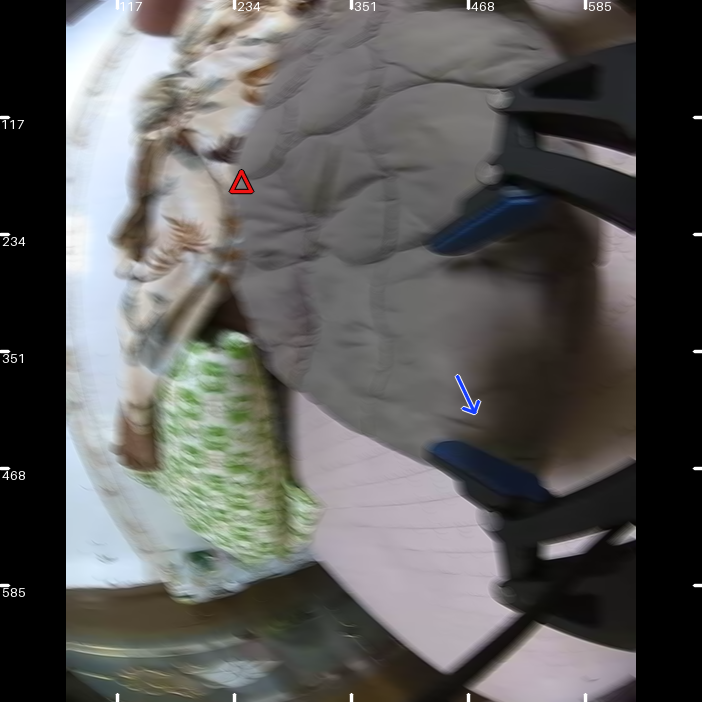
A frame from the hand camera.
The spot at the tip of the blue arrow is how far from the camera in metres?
around 0.128 m

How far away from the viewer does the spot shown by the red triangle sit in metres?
around 0.214 m

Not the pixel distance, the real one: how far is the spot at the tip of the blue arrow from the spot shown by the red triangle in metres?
around 0.259 m

